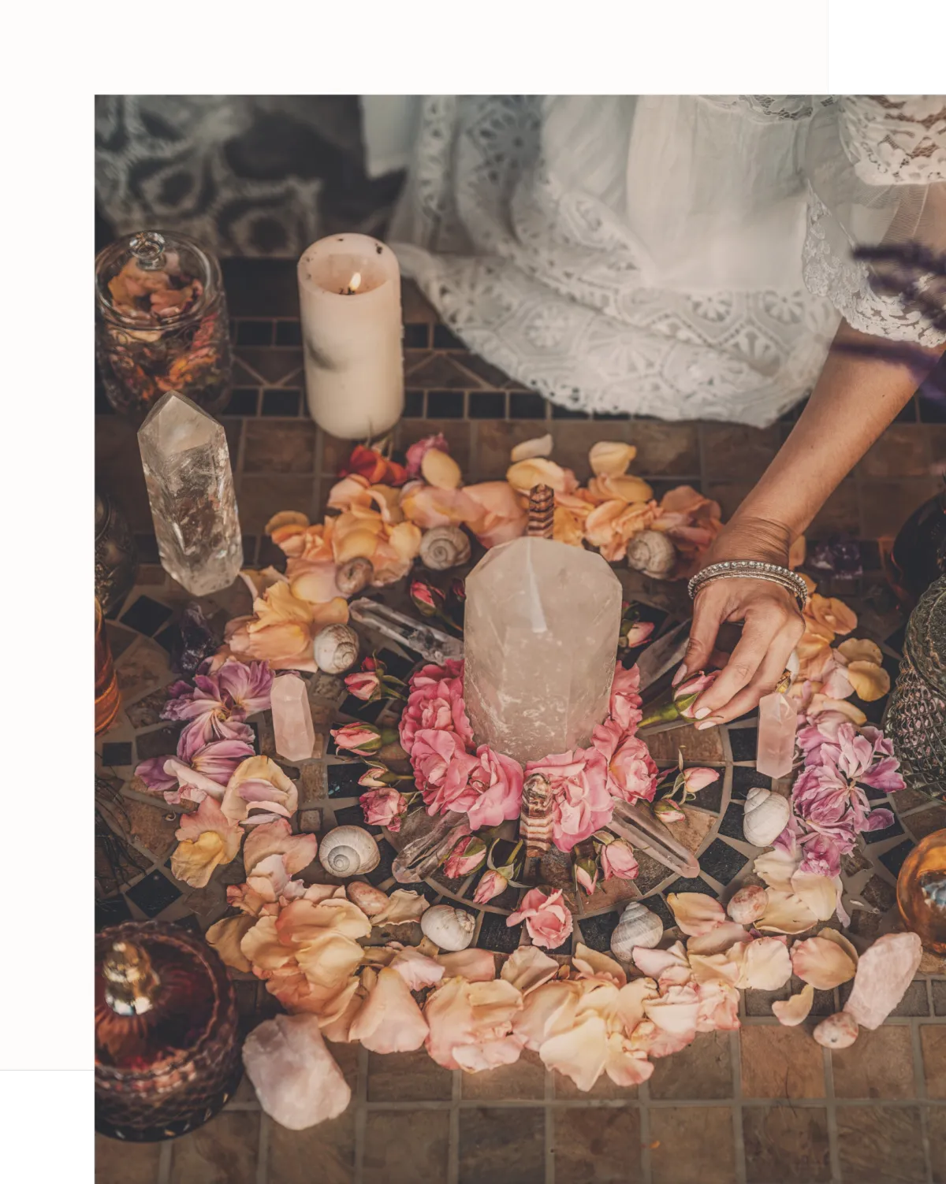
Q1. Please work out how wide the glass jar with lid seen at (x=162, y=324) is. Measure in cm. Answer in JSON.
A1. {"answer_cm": 9}

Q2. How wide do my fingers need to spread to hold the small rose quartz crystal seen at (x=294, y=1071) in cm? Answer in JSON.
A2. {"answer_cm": 5}

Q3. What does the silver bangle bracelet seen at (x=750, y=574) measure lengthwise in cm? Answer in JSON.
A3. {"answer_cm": 7}

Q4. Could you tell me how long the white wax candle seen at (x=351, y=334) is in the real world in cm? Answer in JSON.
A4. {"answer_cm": 14}

